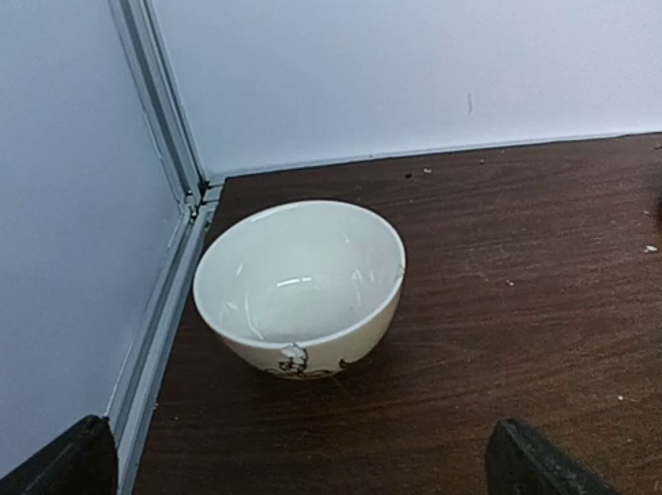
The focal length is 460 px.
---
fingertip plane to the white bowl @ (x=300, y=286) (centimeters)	17.7
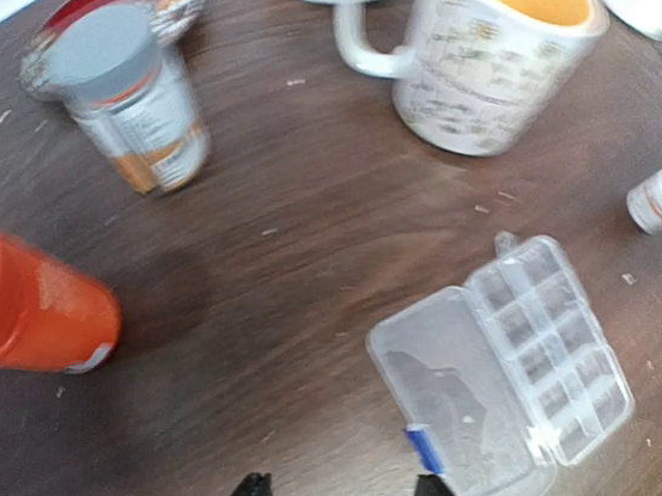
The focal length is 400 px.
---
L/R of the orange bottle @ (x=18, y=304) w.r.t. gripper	left
